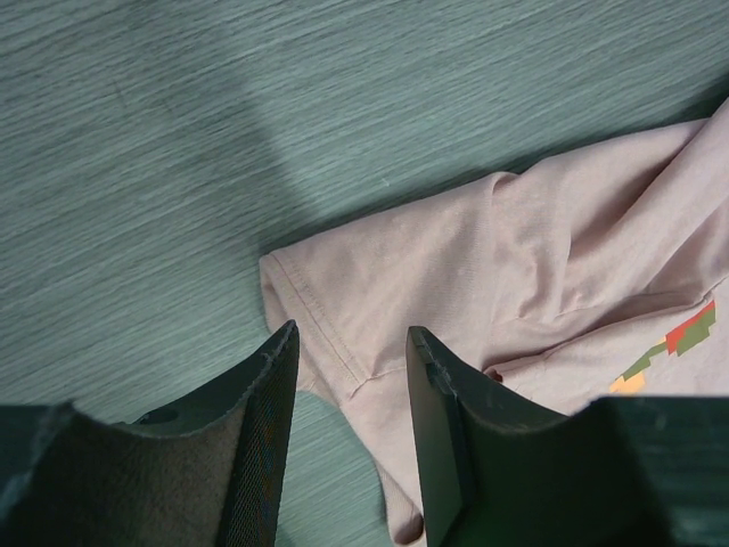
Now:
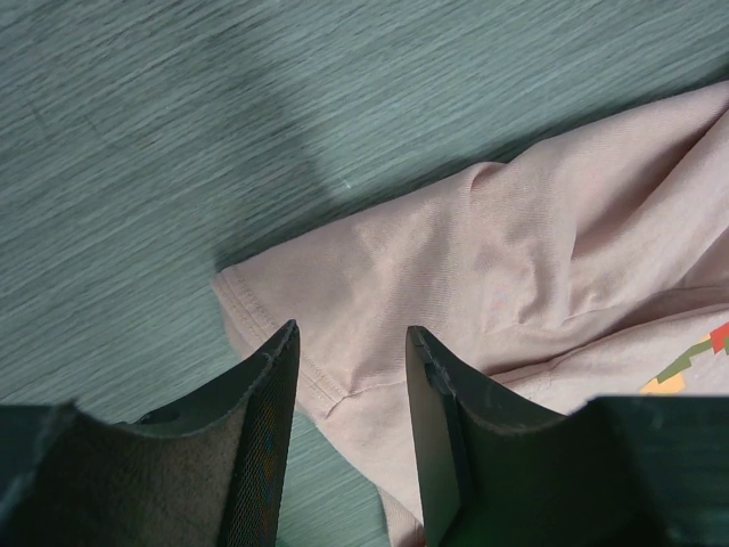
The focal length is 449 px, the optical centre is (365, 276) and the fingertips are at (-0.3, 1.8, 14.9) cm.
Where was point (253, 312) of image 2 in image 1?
[301, 291]
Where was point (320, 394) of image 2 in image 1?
[348, 375]
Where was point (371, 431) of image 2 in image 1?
[389, 413]
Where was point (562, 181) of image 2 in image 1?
[565, 191]
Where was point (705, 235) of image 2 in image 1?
[668, 247]
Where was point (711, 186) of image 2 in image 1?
[674, 205]
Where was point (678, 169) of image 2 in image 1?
[650, 189]
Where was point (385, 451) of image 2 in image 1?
[399, 434]
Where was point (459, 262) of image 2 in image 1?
[482, 255]
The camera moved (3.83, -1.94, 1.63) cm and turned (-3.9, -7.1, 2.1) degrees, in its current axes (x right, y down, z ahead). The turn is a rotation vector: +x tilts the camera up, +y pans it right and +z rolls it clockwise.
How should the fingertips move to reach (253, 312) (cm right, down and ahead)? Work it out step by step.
In image 1: (301, 291)
Lens distortion: small
Without the rotation = (301, 291) rotated by (3.9, 7.1, -2.1) degrees = (357, 262)
Parallax in x = 357 − 253 = 104 px
Pixels from centre = 357 − 365 = -8 px
Depth = (focal length × move right − pixels from centre × move ahead) ÷ parallax = (449 × 3.83 − (-8) × 1.63) ÷ 104 = (1719.67 − (-13.04)) ÷ 104 = 1732.71 ÷ 104 = 16.7 cm
Right of the camera = (x − centre x) × depth ÷ focal length = (253 − 365) × 16.7 ÷ 449 = -4.2 cm
Down from the camera = (y − centre y) × depth ÷ focal length = (312 − 276) × 16.7 ÷ 449 = 1.3 cm
Offset = (right, down, depth) − fingertips = (-4.2, 1.3, 16.7) − (-0.3, 1.8, 14.9) = (-3.9, -0.5, 1.8) cm
Is that point where the fingertips would close? maybe
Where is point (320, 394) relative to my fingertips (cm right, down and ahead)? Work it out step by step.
In image 1: (348, 375)
Lens distortion: small
Without the rotation = (348, 375) rotated by (3.9, 7.1, -2.1) degrees = (407, 343)
Parallax in x = 407 − 320 = 87 px
Pixels from centre = 407 − 365 = 42 px
Depth = (focal length × move right − pixels from centre × move ahead) ÷ parallax = (449 × 3.83 − 42 × 1.63) ÷ 87 = (1719.67 − 68.46) ÷ 87 = 1651.21 ÷ 87 = 19.0 cm
Right of the camera = (x − centre x) × depth ÷ focal length = (320 − 365) × 19.0 ÷ 449 = -1.9 cm
Down from the camera = (y − centre y) × depth ÷ focal length = (394 − 276) × 19.0 ÷ 449 = 5.0 cm
Offset = (right, down, depth) − fingertips = (-1.9, 5.0, 19.0) − (-0.3, 1.8, 14.9) = (-1.6, 3.2, 4.1) cm
Is that point where the fingertips would close? no
